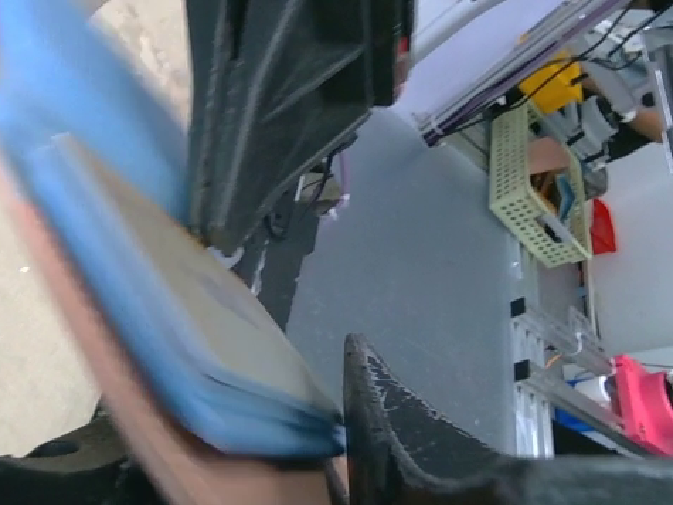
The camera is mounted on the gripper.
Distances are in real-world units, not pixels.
The spot at [459, 57] lies at a distance from the spot at [421, 379] of about 50.4 cm.
The spot at [36, 396] and the spot at [248, 200] are 35.4 cm apart.
Between the spot at [248, 200] and the spot at [326, 335], the one that lies farther from the camera is the spot at [326, 335].
The distance from the camera to the spot at [421, 379] comes out to 69.1 cm.
Measured from the camera, the farther of the spot at [459, 57] and the spot at [36, 396] is the spot at [459, 57].
The range from the camera to the spot at [553, 107] is 113.6 cm.
